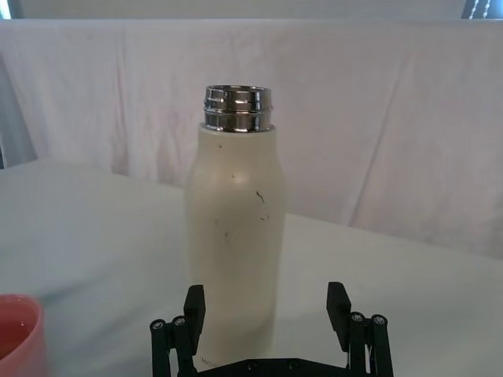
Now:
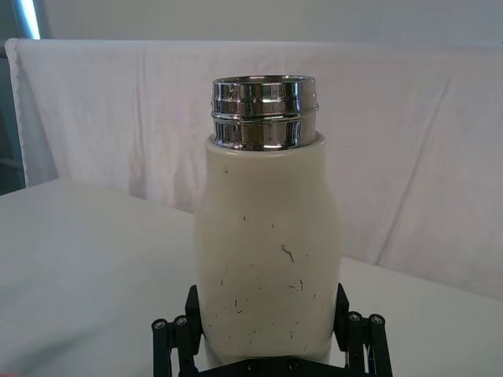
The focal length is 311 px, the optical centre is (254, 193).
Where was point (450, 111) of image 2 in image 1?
[409, 81]
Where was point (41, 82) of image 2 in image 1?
[17, 63]
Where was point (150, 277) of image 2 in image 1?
[138, 240]
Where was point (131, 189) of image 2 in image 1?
[114, 167]
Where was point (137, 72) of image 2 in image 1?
[117, 51]
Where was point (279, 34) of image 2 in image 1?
[255, 15]
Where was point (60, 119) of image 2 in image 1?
[38, 101]
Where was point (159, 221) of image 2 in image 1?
[144, 194]
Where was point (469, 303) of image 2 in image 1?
[427, 252]
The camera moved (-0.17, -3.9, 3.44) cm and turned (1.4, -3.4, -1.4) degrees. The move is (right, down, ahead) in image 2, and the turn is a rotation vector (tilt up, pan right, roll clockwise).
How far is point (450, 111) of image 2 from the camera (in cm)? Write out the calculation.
In image 1: (409, 81)
Lens distortion: small
Without the rotation = (409, 81) rotated by (-1.4, 3.4, 1.4) degrees = (434, 90)
Parallax in y = 90 - 111 = -21 px
Pixels from centre = 90 - 193 = -103 px
Depth = (focal length · move down - pixels from centre · move ahead) / parallax = (311 · (-3.9) - (-103) · 3.44) / (-21) = (-1212.9 - (-354.32)) / (-21) = -858.58 / (-21) = 40.9 cm
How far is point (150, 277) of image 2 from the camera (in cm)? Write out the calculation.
In image 1: (138, 240)
Lens distortion: small
Without the rotation = (138, 240) rotated by (-1.4, 3.4, 1.4) degrees = (157, 244)
Parallax in y = 244 - 277 = -33 px
Pixels from centre = 244 - 193 = 51 px
Depth = (focal length · move down - pixels from centre · move ahead) / parallax = (311 · (-3.9) - 51 · 3.44) / (-33) = (-1212.9 - 175.44) / (-33) = -1388.34 / (-33) = 42.1 cm
